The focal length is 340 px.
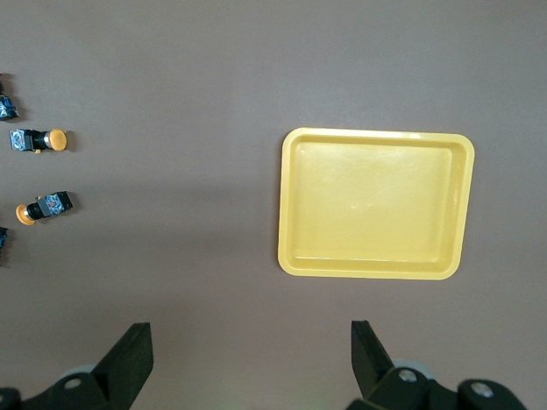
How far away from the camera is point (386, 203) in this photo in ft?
2.05

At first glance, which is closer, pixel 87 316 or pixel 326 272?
pixel 326 272

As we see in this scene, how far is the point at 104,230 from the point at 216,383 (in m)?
0.38

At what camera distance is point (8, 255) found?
2.095 ft

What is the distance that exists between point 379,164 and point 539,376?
555mm

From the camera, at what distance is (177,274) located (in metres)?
0.65

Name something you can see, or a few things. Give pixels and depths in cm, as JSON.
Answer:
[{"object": "yellow tray", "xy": [374, 203], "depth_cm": 62.4}]

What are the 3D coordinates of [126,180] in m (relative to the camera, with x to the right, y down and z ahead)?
(-0.266, -0.045, 0.614)

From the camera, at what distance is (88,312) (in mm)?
658

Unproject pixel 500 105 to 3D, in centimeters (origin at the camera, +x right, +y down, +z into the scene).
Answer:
(40.2, -17.6, 59.2)

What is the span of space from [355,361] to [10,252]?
727 millimetres

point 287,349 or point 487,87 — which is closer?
point 487,87

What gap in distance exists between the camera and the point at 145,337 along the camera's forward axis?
0.14 meters

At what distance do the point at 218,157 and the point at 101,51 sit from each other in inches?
10.52

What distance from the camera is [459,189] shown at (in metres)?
0.60

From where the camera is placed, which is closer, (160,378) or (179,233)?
(179,233)

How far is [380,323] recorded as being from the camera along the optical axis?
0.67 m

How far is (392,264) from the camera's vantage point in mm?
637
